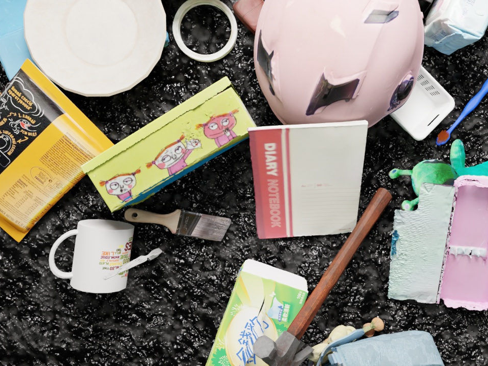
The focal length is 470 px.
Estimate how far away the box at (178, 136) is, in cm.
64.5
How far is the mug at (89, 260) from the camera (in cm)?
66.3
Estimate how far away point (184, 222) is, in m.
0.675
